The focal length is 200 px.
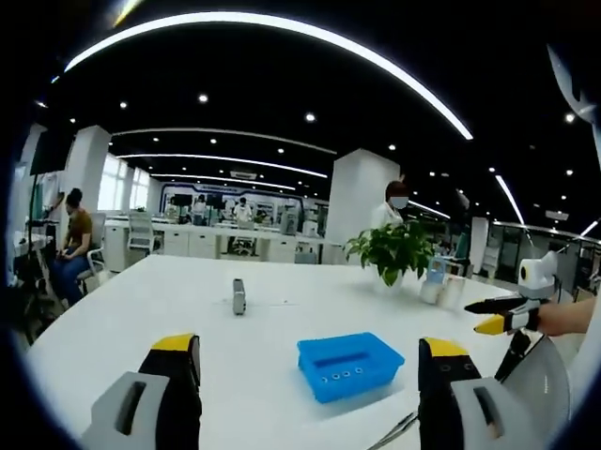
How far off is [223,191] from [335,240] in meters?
3.492

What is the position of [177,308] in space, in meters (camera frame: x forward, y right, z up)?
(0.419, -0.360, -0.177)

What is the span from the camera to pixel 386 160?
320.3 centimetres

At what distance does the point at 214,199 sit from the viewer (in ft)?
16.031

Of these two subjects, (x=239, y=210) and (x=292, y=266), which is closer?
(x=292, y=266)

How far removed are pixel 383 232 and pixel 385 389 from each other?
621 mm

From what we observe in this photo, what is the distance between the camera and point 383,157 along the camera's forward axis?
3.187 m

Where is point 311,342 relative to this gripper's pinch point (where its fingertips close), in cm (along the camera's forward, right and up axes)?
(21.0, -0.5, -12.2)

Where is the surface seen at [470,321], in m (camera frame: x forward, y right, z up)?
(0.516, 0.584, -0.290)

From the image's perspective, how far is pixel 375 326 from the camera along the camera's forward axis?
507 millimetres

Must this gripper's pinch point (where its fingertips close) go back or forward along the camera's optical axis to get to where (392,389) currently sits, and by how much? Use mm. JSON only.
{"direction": "forward", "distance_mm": 140}

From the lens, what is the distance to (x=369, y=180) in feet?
10.234

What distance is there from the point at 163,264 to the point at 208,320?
0.554m

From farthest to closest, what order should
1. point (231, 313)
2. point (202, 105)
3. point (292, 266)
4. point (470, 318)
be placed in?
point (202, 105), point (292, 266), point (470, 318), point (231, 313)

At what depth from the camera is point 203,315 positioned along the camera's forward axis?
429 mm

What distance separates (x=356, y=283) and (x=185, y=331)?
76.7 cm

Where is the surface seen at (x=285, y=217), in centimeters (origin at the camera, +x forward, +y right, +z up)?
(344.6, -45.7, 45.3)

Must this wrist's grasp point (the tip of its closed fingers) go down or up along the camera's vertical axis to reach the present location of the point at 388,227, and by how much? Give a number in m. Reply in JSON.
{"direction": "up", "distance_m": 0.126}

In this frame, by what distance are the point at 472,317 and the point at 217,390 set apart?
84.0cm

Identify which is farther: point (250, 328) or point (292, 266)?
point (292, 266)

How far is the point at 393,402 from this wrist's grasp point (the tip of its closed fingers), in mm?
263

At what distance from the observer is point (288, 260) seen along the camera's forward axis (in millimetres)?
2903

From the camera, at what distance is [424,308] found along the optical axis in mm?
651

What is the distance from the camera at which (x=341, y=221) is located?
11.241 feet

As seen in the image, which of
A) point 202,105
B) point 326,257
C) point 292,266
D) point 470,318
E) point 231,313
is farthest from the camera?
point 326,257

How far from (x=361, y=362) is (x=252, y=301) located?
1.241 ft

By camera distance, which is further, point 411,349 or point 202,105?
point 202,105
